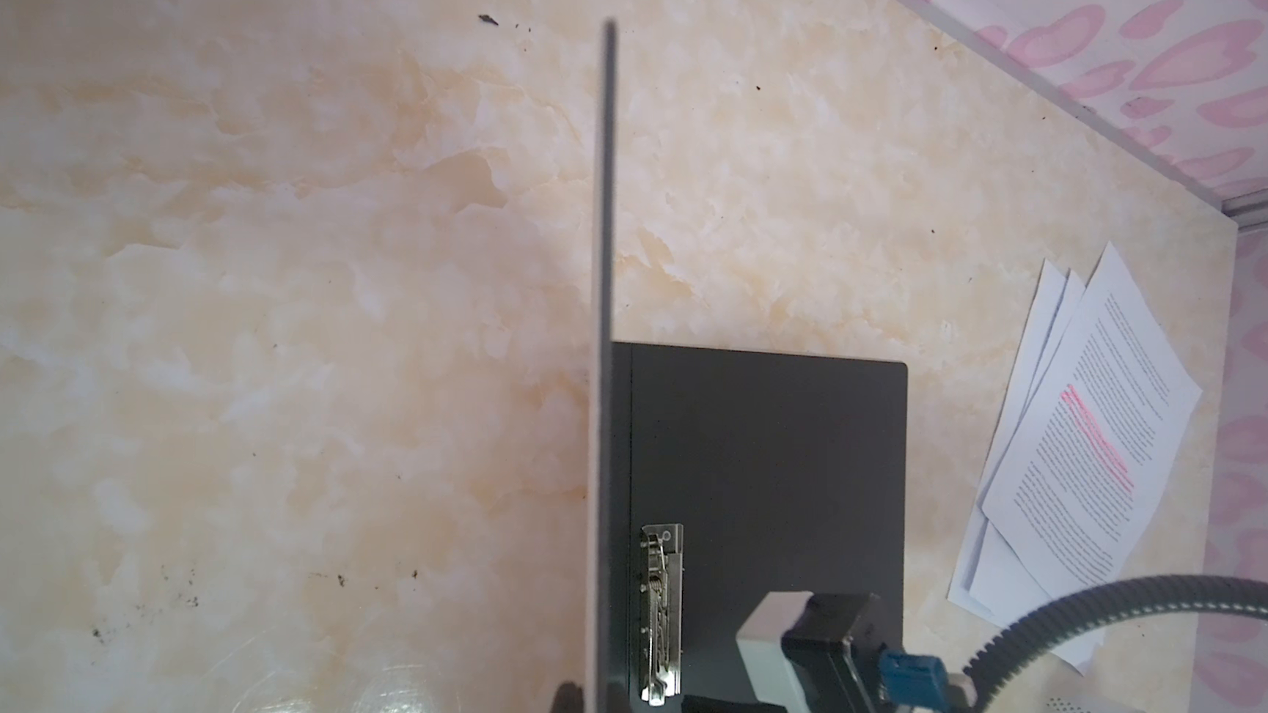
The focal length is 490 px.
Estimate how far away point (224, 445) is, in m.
0.225
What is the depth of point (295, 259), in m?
0.233
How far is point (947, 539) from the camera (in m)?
0.398
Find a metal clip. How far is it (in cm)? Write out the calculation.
Pixel: (661, 536)
Opposite edges: (661, 524), (661, 705)
Span in pixels = 705 - 524 = 181 px
True span ≈ 10.2 cm
Depth = focal length · true span / span in pixels = 490 · 10.2 / 181 = 27.6 cm
